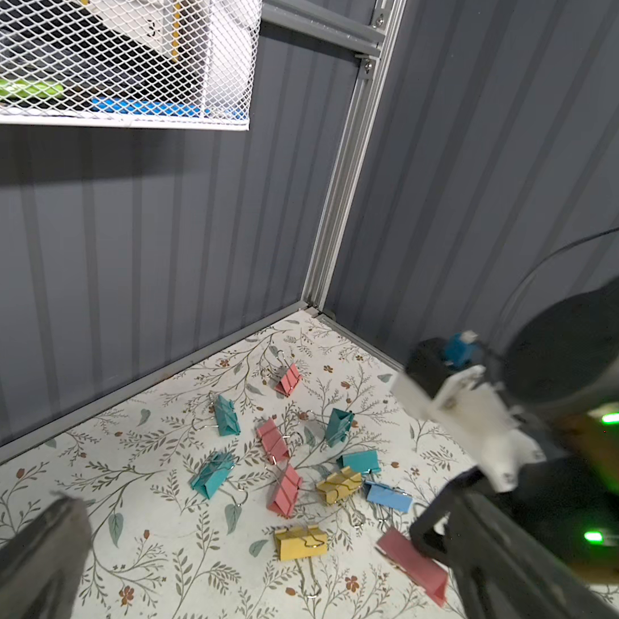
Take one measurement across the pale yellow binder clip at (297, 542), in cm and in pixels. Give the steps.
Actual span ≈ 5.4 cm
Edges: (276, 546), (327, 538)
Span in pixels = √((327 - 276)² + (546 - 538)²) = 52 px
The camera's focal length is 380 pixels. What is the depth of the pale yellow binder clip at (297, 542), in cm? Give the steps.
Distance = focal length · actual span / span in pixels = 380 · 5.4 / 52 = 39.5 cm
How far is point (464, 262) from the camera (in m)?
0.633
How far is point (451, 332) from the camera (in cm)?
67.7
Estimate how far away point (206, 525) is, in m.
0.397
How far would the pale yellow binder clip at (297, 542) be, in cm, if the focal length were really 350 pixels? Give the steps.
Distance = focal length · actual span / span in pixels = 350 · 5.4 / 52 = 36.3 cm
